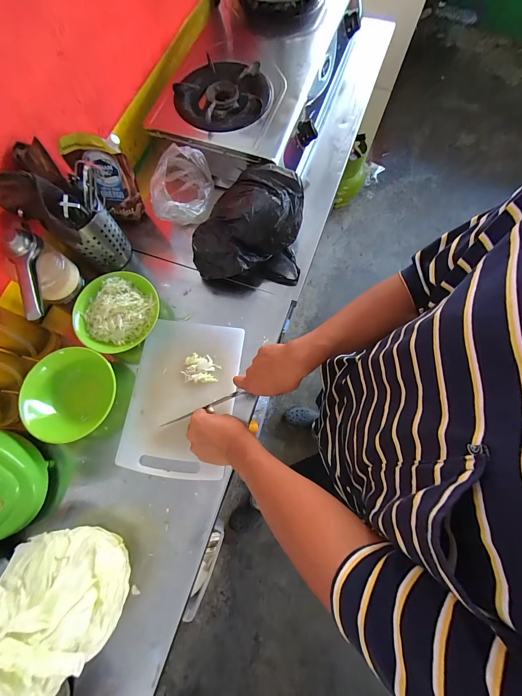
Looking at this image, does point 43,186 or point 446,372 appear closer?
point 446,372

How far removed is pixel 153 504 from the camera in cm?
51.9

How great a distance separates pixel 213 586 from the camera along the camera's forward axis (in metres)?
1.121

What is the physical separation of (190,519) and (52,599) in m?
0.205

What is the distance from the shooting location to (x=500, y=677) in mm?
141

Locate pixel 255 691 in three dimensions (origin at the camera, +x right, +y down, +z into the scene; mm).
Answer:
(-18, 1254, 1027)

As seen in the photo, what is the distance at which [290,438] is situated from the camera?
126.1cm

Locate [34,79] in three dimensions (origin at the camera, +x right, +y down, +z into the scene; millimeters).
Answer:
(-370, -438, 459)

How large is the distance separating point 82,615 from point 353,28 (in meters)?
1.397

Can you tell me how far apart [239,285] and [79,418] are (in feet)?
1.380

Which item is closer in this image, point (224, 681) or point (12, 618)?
point (12, 618)

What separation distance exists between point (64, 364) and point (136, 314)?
0.529 ft

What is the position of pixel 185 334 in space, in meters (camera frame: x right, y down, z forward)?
(-0.162, -0.029, 0.604)

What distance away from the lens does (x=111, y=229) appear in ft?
1.886

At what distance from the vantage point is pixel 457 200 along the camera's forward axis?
5.407 ft

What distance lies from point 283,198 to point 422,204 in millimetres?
1525

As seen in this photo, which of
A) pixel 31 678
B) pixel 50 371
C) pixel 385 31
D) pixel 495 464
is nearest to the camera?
pixel 495 464

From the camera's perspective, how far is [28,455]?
51.8 cm

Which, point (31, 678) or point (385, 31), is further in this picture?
point (385, 31)

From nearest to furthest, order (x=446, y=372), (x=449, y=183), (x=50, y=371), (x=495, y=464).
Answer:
(x=495, y=464)
(x=446, y=372)
(x=50, y=371)
(x=449, y=183)

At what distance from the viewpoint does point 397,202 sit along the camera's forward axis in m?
1.642

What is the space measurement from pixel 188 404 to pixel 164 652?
40.2cm

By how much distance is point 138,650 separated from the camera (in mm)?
465
